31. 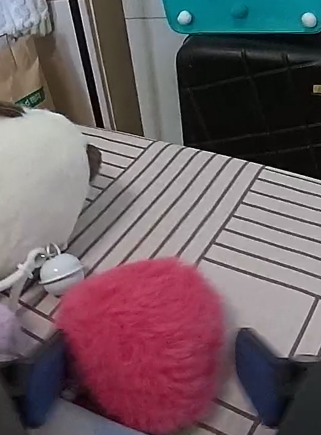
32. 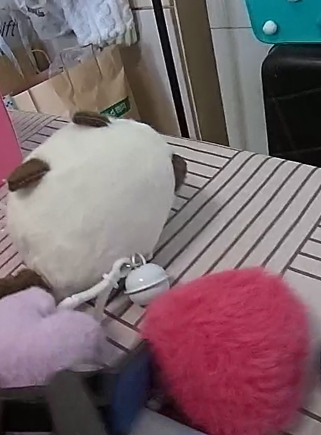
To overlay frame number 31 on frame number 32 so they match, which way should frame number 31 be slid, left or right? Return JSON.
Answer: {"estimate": "right"}
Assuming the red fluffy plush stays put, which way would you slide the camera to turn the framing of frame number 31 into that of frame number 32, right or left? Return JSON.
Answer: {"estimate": "left"}
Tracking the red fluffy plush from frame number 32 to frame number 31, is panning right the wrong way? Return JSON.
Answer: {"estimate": "yes"}
